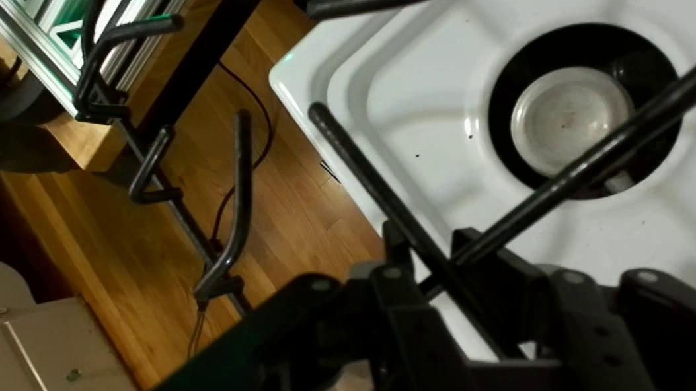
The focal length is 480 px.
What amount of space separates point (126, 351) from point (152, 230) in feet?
1.421

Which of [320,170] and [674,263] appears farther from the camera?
[320,170]

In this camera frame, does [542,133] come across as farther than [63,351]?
No

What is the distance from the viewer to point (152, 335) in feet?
5.164

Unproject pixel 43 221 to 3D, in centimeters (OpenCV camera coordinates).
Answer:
(-110.4, 9.5, 174.1)

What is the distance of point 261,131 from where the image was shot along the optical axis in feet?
4.613

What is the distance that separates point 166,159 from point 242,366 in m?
1.543

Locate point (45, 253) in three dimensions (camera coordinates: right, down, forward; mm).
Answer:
(-1096, 210, 1743)

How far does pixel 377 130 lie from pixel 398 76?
0.123ft

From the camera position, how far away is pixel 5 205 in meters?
1.791

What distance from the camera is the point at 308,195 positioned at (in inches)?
53.62

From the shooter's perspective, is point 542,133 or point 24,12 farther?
point 24,12

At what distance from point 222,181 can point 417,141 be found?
1217mm

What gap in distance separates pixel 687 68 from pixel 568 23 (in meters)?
0.067

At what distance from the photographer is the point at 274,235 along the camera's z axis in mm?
1404

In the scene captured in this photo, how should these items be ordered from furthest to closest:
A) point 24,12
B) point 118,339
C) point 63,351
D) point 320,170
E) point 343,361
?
point 118,339 → point 63,351 → point 320,170 → point 24,12 → point 343,361

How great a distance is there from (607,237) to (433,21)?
0.551 feet

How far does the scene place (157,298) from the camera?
156.1 cm

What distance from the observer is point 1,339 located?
135.5cm

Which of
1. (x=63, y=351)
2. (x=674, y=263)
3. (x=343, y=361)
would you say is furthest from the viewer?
(x=63, y=351)

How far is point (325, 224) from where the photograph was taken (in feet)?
4.415

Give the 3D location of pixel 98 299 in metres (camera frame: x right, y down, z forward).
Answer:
(-0.863, 0.360, 1.657)

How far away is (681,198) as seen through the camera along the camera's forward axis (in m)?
0.271
